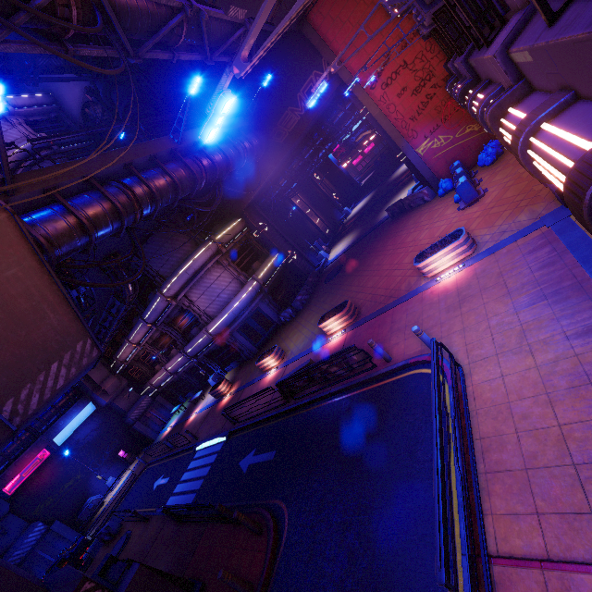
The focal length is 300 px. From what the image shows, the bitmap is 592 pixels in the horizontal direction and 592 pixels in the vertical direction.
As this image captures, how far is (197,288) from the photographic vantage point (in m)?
23.6

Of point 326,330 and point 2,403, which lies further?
point 326,330

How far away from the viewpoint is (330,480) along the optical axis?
884cm

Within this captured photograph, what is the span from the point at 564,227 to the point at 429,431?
712 centimetres

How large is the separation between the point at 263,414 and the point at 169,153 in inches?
554

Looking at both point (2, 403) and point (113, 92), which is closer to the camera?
point (2, 403)

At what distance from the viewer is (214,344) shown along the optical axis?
25.5 m

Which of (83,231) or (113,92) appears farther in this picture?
(113,92)

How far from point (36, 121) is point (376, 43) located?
32.1 metres

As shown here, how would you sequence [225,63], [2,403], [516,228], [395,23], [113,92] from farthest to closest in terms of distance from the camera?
[113,92]
[225,63]
[395,23]
[516,228]
[2,403]

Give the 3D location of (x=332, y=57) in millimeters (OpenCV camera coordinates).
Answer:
(2062, -13441, 16703)

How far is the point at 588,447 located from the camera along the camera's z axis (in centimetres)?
481

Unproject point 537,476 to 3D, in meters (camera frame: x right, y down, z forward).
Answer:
(4.11, 3.08, 5.04)

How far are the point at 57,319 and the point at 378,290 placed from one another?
13146mm

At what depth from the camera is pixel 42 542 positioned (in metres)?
23.9

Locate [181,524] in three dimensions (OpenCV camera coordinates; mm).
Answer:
(-5267, 10514, 13648)

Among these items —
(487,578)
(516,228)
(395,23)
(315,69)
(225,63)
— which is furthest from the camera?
(225,63)

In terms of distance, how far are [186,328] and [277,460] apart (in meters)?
18.3

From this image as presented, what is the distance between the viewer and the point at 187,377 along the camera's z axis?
1251 inches

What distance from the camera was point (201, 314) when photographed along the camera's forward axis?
24.4m

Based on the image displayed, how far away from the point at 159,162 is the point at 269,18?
27.0 ft

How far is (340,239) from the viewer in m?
33.1

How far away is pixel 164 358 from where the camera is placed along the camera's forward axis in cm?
3062
